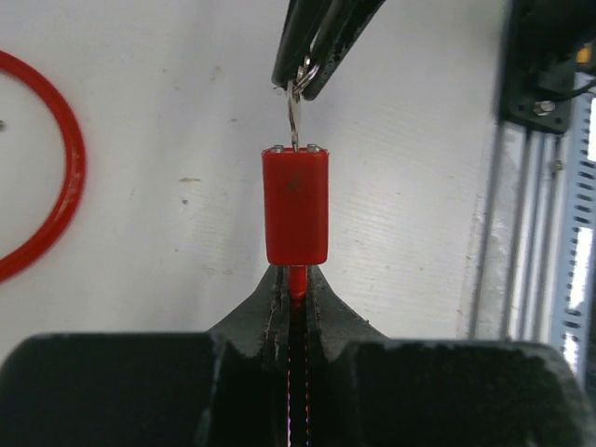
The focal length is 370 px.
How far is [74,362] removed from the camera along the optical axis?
0.033 m

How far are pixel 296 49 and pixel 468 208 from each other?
0.253 m

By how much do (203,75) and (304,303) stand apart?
0.770 ft

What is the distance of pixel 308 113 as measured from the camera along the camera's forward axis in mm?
290

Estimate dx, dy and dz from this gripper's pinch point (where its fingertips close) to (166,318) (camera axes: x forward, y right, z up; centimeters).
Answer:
(10.3, -9.2, -4.6)

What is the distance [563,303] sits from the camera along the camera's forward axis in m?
0.320

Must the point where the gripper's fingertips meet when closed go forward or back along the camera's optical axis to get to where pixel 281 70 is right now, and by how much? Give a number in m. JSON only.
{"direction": "back", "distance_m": 0.036}

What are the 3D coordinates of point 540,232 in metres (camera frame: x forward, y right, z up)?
(0.324, 0.217, -0.005)

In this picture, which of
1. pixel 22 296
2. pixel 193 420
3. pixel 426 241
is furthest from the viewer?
pixel 426 241

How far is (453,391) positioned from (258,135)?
0.873 feet

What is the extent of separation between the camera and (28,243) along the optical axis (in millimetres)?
233

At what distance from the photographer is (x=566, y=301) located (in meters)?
0.321

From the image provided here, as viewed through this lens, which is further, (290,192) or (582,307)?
(582,307)

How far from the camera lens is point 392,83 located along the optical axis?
30.8 cm

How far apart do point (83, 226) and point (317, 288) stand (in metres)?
0.206

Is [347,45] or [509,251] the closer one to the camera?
[347,45]

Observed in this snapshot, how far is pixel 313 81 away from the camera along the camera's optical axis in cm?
11.5

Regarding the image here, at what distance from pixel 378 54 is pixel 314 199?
10.33 inches

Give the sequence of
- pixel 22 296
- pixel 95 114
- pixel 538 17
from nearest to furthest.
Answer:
pixel 22 296 → pixel 95 114 → pixel 538 17

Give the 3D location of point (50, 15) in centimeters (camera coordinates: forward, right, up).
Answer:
(25.9, -17.7, 15.2)

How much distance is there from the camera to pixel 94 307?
9.60 inches

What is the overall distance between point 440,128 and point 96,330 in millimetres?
308

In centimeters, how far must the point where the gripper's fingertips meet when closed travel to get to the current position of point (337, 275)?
13.5

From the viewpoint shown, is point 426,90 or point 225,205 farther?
point 426,90

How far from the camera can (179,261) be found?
0.847 ft

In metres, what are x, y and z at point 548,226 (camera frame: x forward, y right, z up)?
(0.326, 0.226, 0.000)

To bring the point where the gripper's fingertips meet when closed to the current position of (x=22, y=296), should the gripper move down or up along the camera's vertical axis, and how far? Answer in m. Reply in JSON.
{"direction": "down", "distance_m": 0.027}
